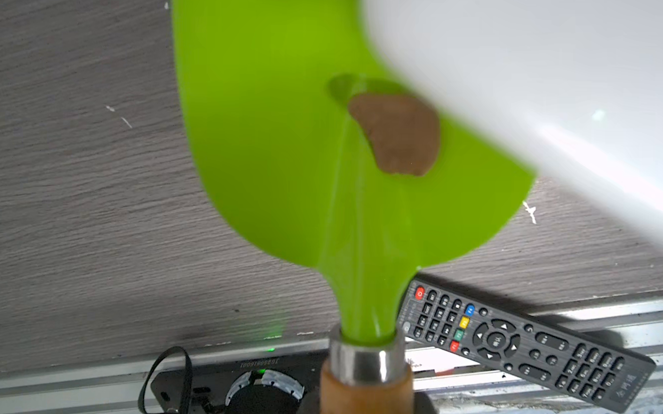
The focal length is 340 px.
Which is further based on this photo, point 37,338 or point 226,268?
point 37,338

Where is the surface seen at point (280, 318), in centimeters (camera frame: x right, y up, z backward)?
(-3.7, -8.0, -25.4)

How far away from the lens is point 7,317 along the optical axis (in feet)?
0.934

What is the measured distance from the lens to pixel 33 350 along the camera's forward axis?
29.4cm

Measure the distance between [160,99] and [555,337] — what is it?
0.286m

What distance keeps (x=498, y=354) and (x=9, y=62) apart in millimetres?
342

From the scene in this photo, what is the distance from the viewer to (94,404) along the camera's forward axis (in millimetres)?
309

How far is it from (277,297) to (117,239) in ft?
0.382

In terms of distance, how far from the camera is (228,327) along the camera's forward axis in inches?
10.33

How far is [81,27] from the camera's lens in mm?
199

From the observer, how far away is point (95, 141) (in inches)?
8.74

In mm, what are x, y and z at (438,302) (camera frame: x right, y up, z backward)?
(73, -61, -219)

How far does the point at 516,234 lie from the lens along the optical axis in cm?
20.6

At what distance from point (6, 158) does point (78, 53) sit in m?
0.088

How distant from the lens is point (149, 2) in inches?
7.50

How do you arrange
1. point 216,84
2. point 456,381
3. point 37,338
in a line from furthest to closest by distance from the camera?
point 37,338, point 456,381, point 216,84

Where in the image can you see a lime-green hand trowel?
[277, 118]
